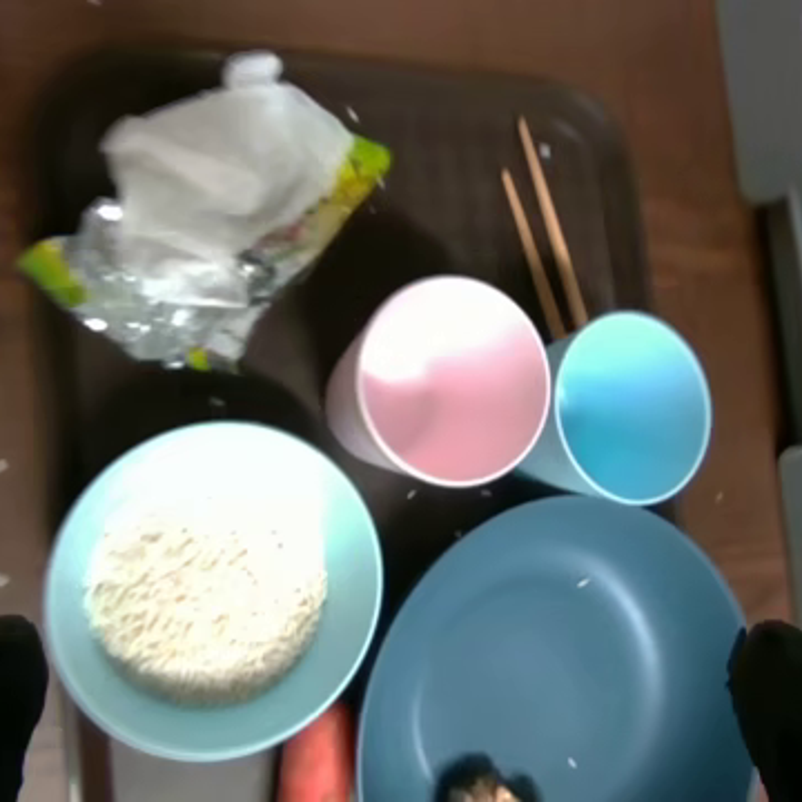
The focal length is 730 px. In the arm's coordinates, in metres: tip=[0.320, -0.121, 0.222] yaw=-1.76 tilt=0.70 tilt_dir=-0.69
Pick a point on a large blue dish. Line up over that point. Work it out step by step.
Large blue dish: pixel (551, 667)
Going straight down, the gripper lands at: (194, 552)
Error right in the picture ≈ 0.173 m
Error up in the picture ≈ -0.058 m
Picture right, in the arm's axes = (cos(yaw), sin(yaw)) = (cos(-1.76), sin(-1.76)) = (-0.188, -0.982)
Picture up, in the arm's axes = (-sin(yaw), cos(yaw)) = (0.982, -0.188)
Move = error right · picture right + error up · picture up = 0.173 · (-0.188, -0.982) + (-0.058) · (0.982, -0.188) = (-0.089, -0.159) m
Target = tip + move = (0.320, -0.121) + (-0.089, -0.159) = (0.231, -0.280) m
Length of the move = √((-0.089)² + (-0.159)²) = 0.182 m
Lined up already (within 0.02 m)? 0.182 ≥ 0.02, so no
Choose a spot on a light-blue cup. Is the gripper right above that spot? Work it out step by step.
Light-blue cup: pixel (620, 448)
Going straight down, the gripper lands at: (194, 552)
Error right in the picture ≈ 0.176 m
Error up in the picture ≈ 0.046 m
Picture right, in the arm's axes = (cos(yaw), sin(yaw)) = (cos(-1.76), sin(-1.76)) = (-0.188, -0.982)
Picture up, in the arm's axes = (-sin(yaw), cos(yaw)) = (0.982, -0.188)
Move = error right · picture right + error up · picture up = 0.176 · (-0.188, -0.982) + 0.046 · (0.982, -0.188) = (0.012, -0.181) m
Target = tip + move = (0.320, -0.121) + (0.012, -0.181) = (0.332, -0.302) m
Length of the move = √(0.012² + (-0.181)²) = 0.181 m
Lined up (within 0.02 m)? 0.181 ≥ 0.02, so no
